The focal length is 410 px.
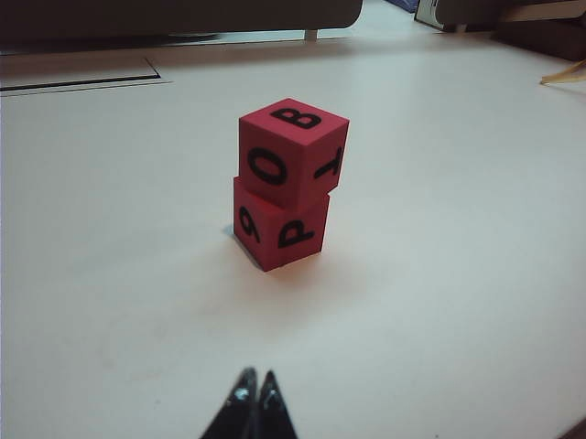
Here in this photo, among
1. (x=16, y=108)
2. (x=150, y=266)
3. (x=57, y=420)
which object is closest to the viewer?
(x=57, y=420)

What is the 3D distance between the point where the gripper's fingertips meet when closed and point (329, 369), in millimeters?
154

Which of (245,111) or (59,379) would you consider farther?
(245,111)

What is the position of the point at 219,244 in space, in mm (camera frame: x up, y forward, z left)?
(-18, 314, 62)

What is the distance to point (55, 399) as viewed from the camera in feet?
0.692

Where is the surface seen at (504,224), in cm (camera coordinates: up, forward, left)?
(-0.3, 37.0, -18.1)

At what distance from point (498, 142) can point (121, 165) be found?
1.404ft

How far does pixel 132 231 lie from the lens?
0.317 m

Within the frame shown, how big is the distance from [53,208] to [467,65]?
71.5cm

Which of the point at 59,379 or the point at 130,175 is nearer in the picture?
the point at 59,379

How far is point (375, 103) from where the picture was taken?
1.881ft

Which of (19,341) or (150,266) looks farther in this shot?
(150,266)

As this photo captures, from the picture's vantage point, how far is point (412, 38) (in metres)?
0.884

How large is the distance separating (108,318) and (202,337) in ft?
0.193

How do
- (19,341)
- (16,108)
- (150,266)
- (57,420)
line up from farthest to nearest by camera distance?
1. (16,108)
2. (150,266)
3. (19,341)
4. (57,420)

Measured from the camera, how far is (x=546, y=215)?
388 millimetres

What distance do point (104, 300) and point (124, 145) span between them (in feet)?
0.675

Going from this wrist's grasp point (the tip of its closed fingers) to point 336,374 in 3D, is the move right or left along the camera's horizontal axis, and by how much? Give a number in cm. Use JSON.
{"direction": "right", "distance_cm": 3.0}

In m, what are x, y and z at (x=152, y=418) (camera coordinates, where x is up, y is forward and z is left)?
(-0.098, 0.208, 0.074)

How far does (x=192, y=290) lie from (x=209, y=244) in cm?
4.7

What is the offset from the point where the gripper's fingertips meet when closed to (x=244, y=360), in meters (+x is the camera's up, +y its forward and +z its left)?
(-0.042, 0.143, 0.023)

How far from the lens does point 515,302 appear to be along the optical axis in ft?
0.966

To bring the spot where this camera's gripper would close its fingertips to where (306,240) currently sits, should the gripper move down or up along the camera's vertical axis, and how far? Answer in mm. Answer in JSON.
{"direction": "up", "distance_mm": 24}

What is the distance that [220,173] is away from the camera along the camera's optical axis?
395 mm

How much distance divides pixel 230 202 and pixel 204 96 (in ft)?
0.786

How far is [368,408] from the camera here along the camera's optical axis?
8.73 inches

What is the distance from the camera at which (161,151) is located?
0.416 metres
